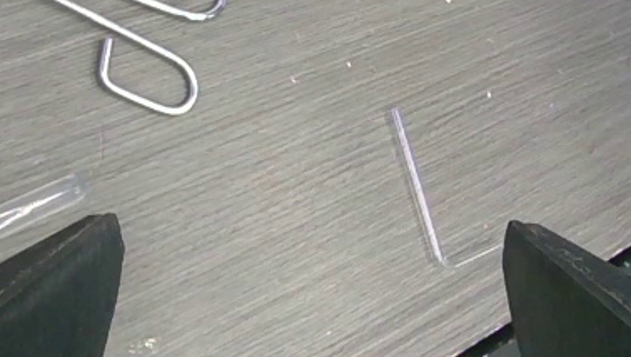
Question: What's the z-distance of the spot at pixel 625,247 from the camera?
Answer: The camera sees the spot at pixel 625,247 at a depth of 0.472 m.

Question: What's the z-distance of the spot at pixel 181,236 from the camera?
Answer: The camera sees the spot at pixel 181,236 at a depth of 0.342 m.

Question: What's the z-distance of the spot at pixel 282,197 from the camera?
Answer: The camera sees the spot at pixel 282,197 at a depth of 0.366 m.

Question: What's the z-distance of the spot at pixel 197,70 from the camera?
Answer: The camera sees the spot at pixel 197,70 at a depth of 0.350 m.

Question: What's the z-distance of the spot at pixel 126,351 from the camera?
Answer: The camera sees the spot at pixel 126,351 at a depth of 0.329 m.

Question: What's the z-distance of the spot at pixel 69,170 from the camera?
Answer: The camera sees the spot at pixel 69,170 at a depth of 0.321 m.

